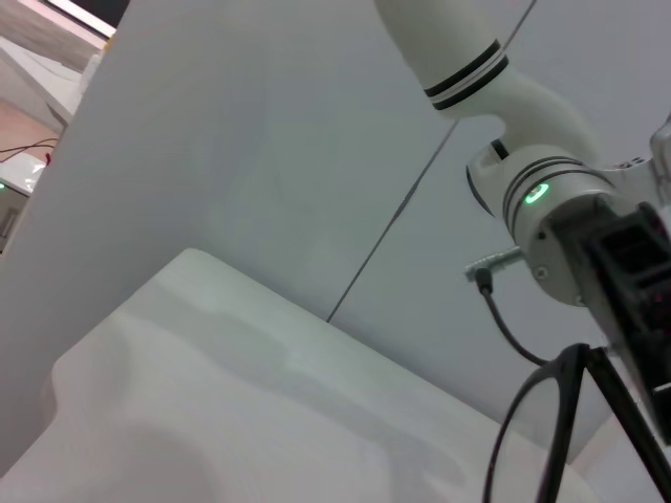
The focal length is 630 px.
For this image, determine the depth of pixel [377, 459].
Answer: 50 cm
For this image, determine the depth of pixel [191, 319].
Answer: 53 cm
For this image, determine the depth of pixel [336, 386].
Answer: 58 cm
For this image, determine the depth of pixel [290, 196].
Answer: 68 cm
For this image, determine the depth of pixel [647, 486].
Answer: 70 cm
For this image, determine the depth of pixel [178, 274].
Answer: 59 cm
